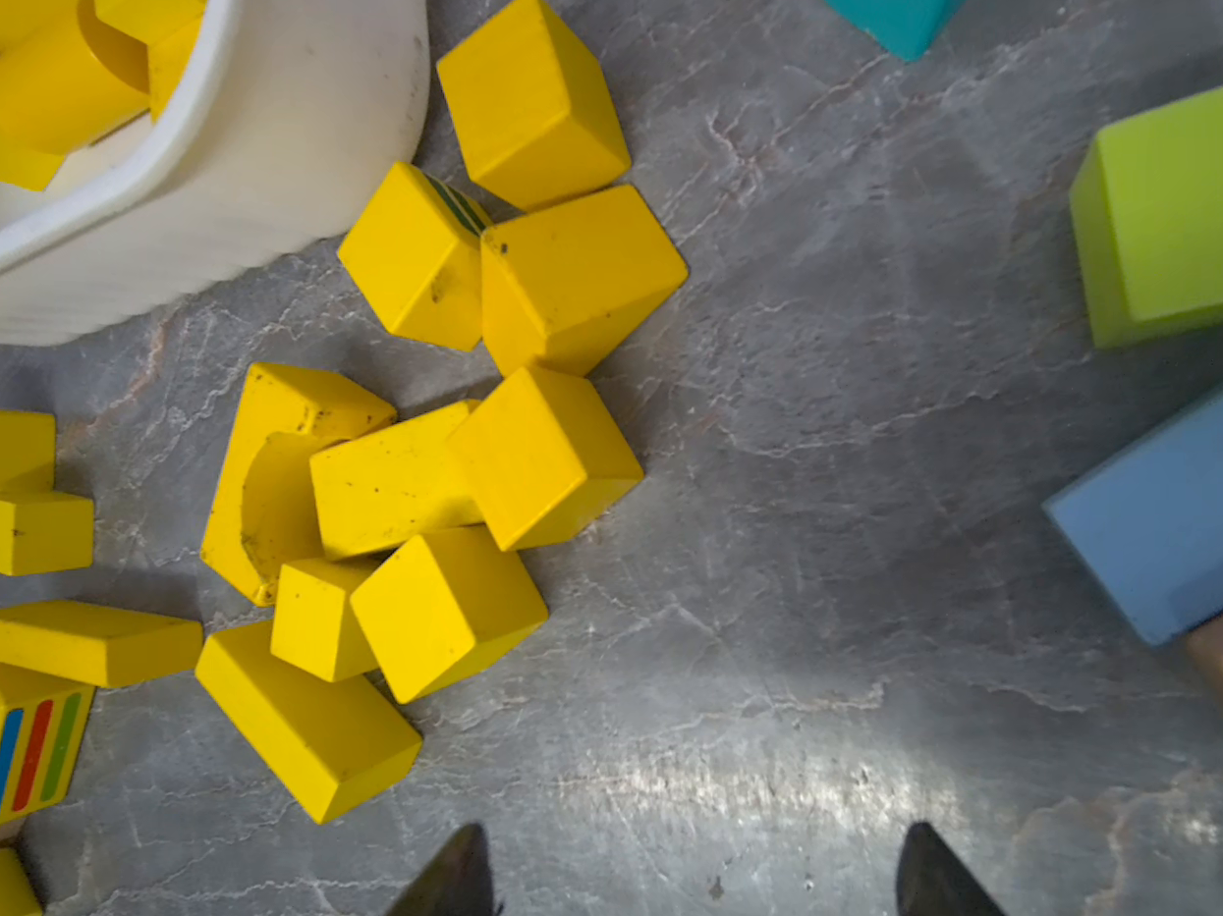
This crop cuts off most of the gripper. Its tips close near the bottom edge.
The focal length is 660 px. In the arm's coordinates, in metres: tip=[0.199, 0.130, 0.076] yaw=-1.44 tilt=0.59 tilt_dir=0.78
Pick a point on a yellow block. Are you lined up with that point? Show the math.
Yellow block: pixel (522, 80)
Spot straight below the gripper: (797, 721)
Error right in the picture ≈ -0.055 m
Error up in the picture ≈ 0.136 m
Picture right, in the arm's axes = (cos(yaw), sin(yaw)) = (cos(-1.44), sin(-1.44)) = (0.130, -0.991)
Picture up, in the arm's axes = (-sin(yaw), cos(yaw)) = (0.991, 0.130)
Move = error right * picture right + error up * picture up = -0.055 * (0.130, -0.991) + 0.136 * (0.991, 0.130) = (0.128, 0.072) m
Goal = tip + move = (0.199, 0.130) + (0.128, 0.072) = (0.327, 0.202) m
Distance to move = sqrt(0.128^2 + 0.072^2) = 0.147 m
Lined up (within 0.02 m)? 0.147 >= 0.02, so no
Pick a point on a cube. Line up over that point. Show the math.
Cube: pixel (541, 452)
Spot straight below the gripper: (797, 721)
Error right in the picture ≈ -0.051 m
Error up in the picture ≈ 0.059 m
Picture right, in the arm's axes = (cos(yaw), sin(yaw)) = (cos(-1.44), sin(-1.44)) = (0.130, -0.991)
Picture up, in the arm's axes = (-sin(yaw), cos(yaw)) = (0.991, 0.130)
Move = error right * picture right + error up * picture up = -0.051 * (0.130, -0.991) + 0.059 * (0.991, 0.130) = (0.052, 0.058) m
Goal = tip + move = (0.199, 0.130) + (0.052, 0.058) = (0.251, 0.188) m
Distance to move = sqrt(0.052^2 + 0.058^2) = 0.078 m
Lined up before the move (within 0.02 m)? 0.078 >= 0.02, so no
